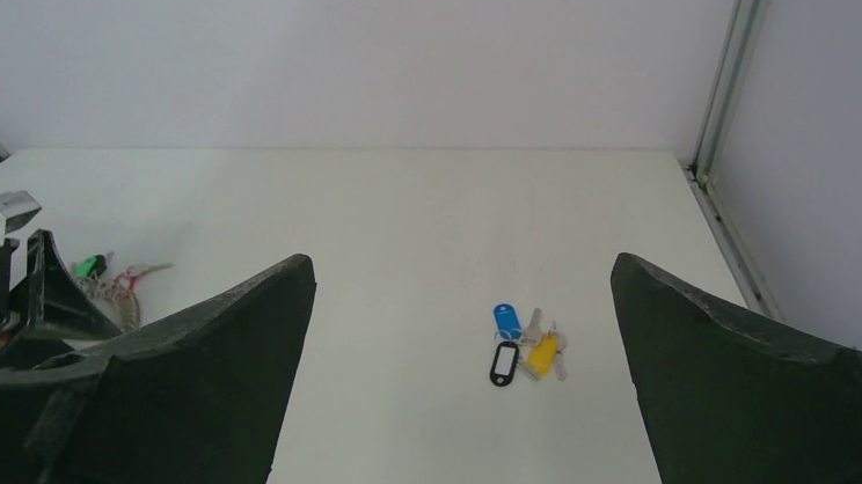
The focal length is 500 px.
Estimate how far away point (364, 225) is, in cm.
65.2
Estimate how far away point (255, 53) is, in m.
0.723
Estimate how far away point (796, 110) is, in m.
0.539
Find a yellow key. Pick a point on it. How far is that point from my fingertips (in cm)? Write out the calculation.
Where the fingertips would meet: at (461, 263), depth: about 14.9 cm
Yellow key: at (543, 353), depth: about 47.9 cm
Ahead = object depth - fingertip depth = 47.9 - 14.9 = 33.0 cm
Right of the fingertips: about 7.5 cm
Down from the fingertips: about 12.4 cm
Distance = sqrt(ahead^2 + right^2 + down^2) = sqrt(33.0^2 + 7.5^2 + 12.4^2) = 36.0 cm
